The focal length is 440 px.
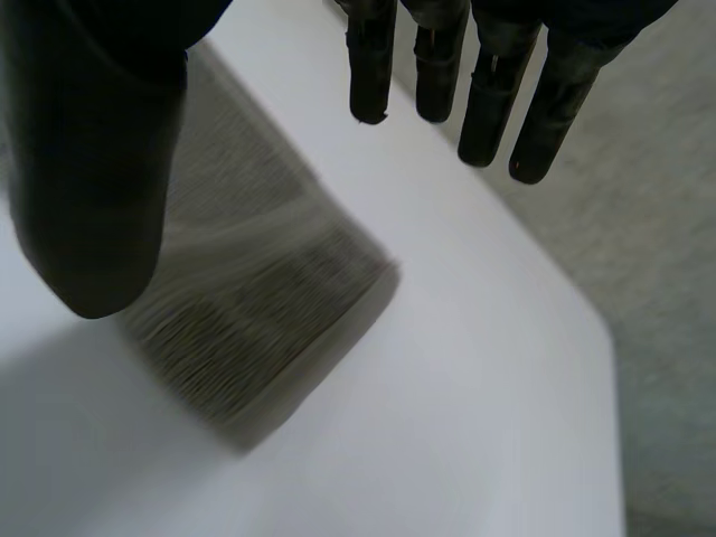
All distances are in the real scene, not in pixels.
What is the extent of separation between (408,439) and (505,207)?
464mm

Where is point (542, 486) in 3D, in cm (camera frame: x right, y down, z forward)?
(14.7, 17.3, 34.2)

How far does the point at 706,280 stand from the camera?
1.910 ft

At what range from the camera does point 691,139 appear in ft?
1.74

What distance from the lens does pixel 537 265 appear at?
0.62 m

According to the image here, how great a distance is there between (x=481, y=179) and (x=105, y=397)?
583mm

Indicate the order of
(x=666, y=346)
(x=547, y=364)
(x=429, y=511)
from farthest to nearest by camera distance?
(x=666, y=346), (x=547, y=364), (x=429, y=511)

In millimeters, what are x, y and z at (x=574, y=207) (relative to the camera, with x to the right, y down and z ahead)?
(311, -81, 618)

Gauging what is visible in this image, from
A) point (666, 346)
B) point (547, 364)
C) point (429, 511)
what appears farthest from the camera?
point (666, 346)

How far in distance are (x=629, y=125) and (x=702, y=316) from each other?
0.934 ft

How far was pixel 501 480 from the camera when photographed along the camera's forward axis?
12.42 inches

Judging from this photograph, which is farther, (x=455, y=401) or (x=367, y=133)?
(x=367, y=133)

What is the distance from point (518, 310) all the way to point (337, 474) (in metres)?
0.33

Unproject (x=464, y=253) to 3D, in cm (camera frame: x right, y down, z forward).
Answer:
(12.6, -1.3, 50.3)

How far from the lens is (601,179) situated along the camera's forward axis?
0.59 m

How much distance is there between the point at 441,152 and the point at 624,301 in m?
0.34

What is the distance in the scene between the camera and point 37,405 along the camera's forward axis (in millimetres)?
170

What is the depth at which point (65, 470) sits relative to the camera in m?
0.16

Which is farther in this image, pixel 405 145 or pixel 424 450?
pixel 405 145

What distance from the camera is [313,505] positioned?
0.22 meters

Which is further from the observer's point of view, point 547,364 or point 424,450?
point 547,364

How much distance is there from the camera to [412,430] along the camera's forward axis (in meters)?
0.28

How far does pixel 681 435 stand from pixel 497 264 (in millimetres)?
457
